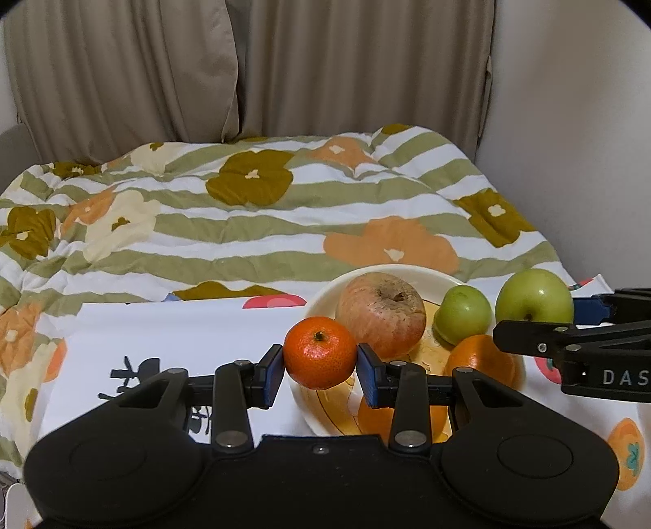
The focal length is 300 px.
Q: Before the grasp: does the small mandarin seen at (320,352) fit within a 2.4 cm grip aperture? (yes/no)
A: no
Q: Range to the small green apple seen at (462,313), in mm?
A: 235 mm
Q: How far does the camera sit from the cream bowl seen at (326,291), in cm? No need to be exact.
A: 27 cm
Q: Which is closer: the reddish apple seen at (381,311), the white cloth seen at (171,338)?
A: the reddish apple
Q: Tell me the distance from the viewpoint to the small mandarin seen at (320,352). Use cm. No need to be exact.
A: 13 cm
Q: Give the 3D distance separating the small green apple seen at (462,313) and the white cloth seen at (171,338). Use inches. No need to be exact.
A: 11 in
